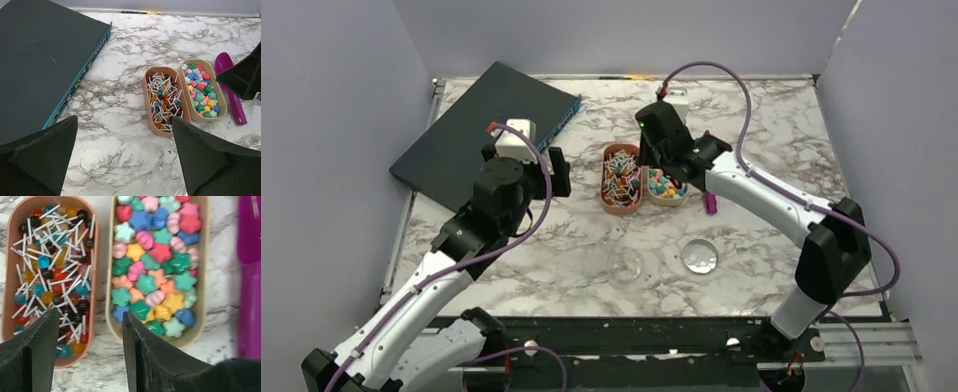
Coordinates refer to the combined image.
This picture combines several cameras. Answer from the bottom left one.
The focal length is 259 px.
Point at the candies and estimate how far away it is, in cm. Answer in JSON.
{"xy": [157, 250], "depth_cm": 28.1}
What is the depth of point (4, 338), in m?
0.288
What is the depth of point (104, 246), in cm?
31.8
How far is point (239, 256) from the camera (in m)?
0.288
